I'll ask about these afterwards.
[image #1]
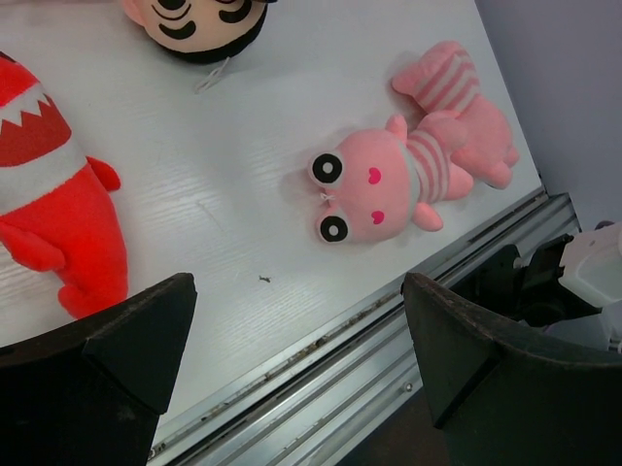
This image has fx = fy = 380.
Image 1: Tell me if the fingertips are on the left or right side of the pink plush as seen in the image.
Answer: left
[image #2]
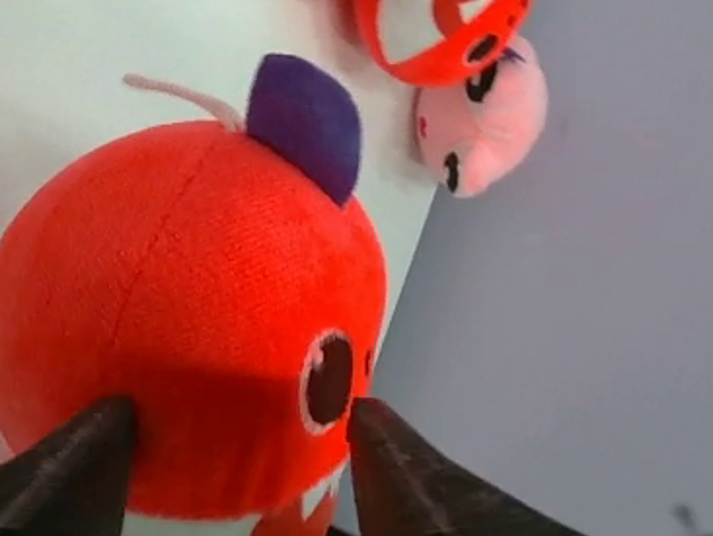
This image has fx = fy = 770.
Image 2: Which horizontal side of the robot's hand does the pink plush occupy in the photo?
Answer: right
